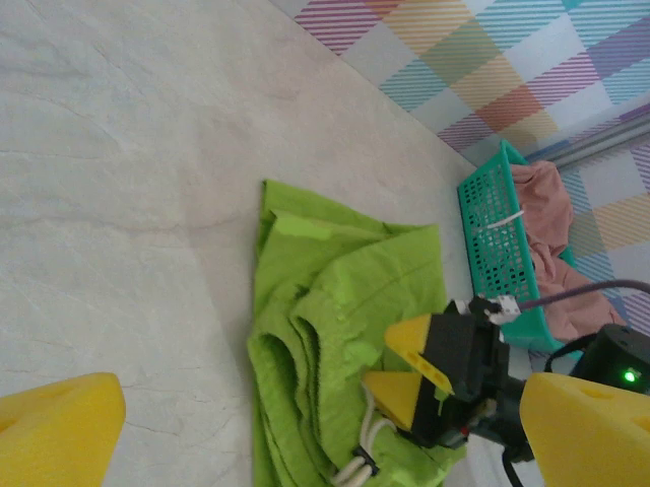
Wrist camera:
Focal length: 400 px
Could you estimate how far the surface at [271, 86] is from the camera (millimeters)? The camera is 442 mm from the surface at [271, 86].
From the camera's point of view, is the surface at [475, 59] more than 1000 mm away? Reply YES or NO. NO
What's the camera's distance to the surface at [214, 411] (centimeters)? Close to 28.3 cm.
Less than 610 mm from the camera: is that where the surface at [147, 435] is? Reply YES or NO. YES
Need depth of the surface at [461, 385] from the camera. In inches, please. 10.8 in, roughly.
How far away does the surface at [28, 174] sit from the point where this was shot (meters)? Estimated at 0.246 m.
